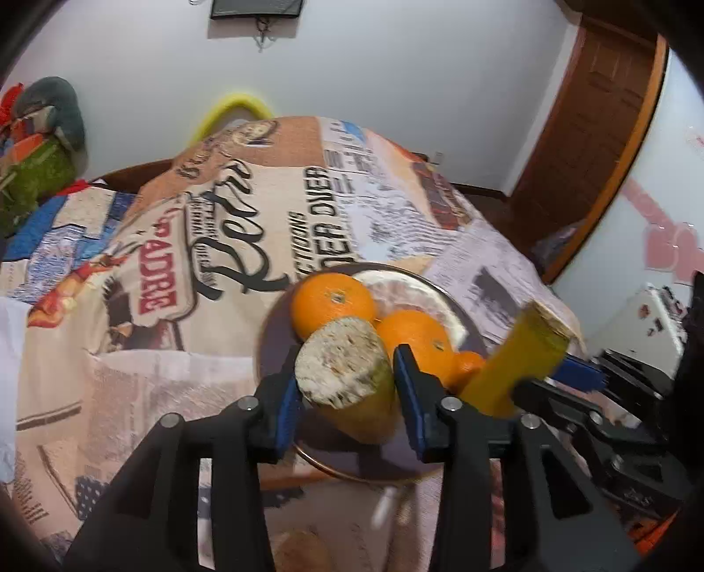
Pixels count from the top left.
The distance from the camera to the small tangerine at x=469, y=363 is 18.5 cm.
Measured in 3D, the distance from the spot at pixel x=460, y=364 to the small tangerine at x=469, y=363 is 0.7 cm.
Out of the dark plate at x=273, y=335 and the spot at pixel x=305, y=102, the one further from the camera is the spot at pixel x=305, y=102.
